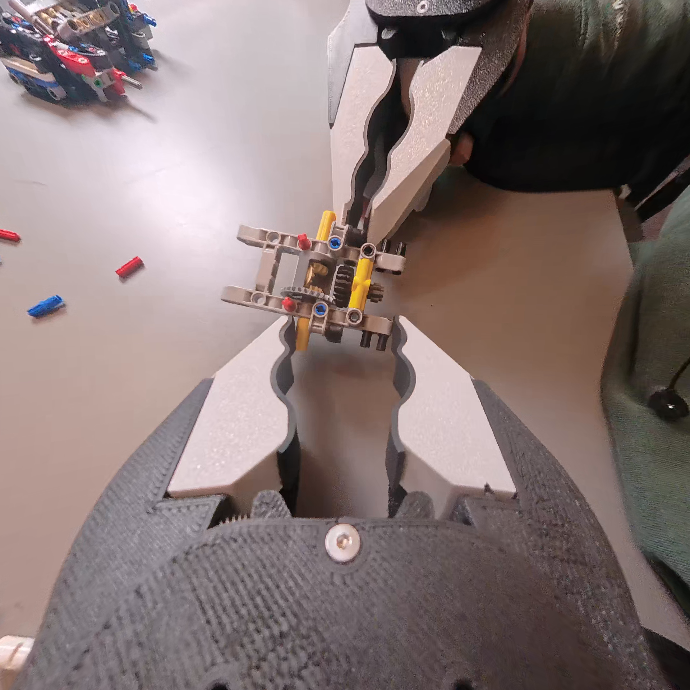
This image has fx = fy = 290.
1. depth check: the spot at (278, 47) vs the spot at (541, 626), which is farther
The spot at (278, 47).
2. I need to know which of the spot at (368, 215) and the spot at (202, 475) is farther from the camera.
The spot at (368, 215).
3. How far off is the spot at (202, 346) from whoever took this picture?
16.3 centimeters.
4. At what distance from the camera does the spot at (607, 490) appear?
15.9 centimeters.
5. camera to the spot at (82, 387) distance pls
14.6 centimeters.
